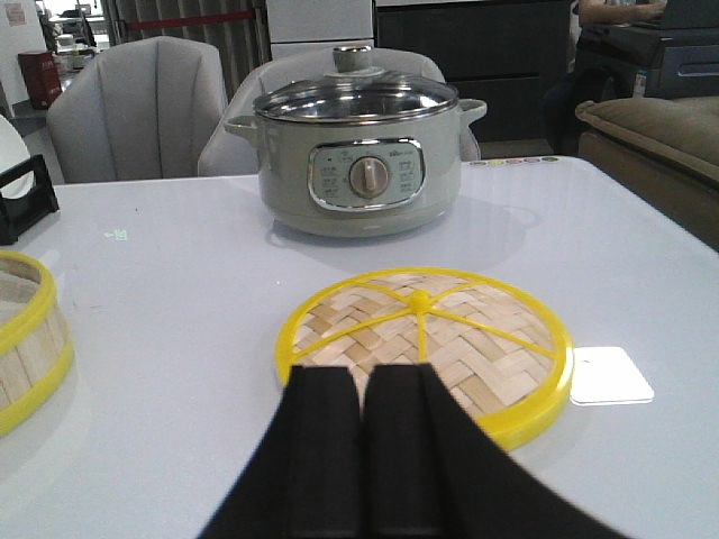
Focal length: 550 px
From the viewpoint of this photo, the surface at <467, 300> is 43.1 cm away.
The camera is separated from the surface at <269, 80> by 98.6 cm.
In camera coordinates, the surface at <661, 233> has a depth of 61.1 cm.
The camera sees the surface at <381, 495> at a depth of 8.2 cm.
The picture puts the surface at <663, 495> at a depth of 30.5 cm.
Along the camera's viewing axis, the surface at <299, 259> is 58.9 cm out.
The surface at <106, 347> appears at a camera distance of 45.8 cm.
